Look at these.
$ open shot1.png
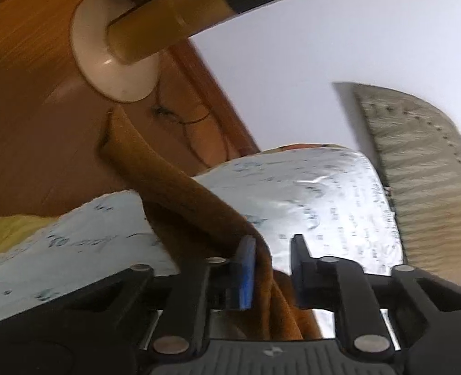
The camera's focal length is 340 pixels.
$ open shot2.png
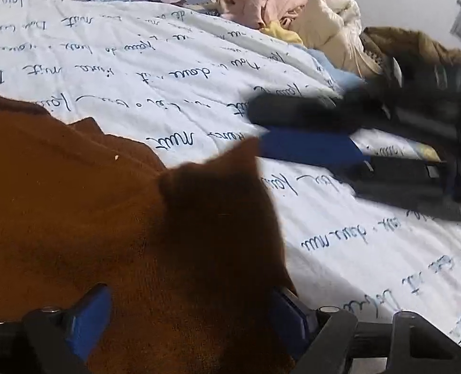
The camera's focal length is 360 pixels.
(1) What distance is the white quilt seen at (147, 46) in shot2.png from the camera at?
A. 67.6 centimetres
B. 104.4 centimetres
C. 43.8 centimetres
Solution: C.
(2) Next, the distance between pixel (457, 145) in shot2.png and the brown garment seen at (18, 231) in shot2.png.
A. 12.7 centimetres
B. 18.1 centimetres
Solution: B.
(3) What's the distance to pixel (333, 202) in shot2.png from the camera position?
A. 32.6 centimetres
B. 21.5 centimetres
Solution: A.
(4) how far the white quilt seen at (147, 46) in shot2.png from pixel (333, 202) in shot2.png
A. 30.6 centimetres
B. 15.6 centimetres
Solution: A.
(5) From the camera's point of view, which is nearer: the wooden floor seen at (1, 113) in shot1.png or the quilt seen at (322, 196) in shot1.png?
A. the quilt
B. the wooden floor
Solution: A.
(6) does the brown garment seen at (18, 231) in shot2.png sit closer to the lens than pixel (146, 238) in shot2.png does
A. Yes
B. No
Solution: A.
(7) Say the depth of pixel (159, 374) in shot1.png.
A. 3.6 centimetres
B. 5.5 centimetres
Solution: B.
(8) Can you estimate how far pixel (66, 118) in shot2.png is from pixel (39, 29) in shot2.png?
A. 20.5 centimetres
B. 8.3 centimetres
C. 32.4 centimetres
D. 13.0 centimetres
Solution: A.
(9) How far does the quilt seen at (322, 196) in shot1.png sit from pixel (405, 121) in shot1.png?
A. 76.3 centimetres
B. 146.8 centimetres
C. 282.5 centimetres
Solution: A.
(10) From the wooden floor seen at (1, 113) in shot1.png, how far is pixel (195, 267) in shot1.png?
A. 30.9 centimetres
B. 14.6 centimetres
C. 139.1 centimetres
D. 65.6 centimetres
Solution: D.
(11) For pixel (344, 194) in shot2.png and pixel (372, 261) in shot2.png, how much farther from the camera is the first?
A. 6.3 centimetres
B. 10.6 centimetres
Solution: A.
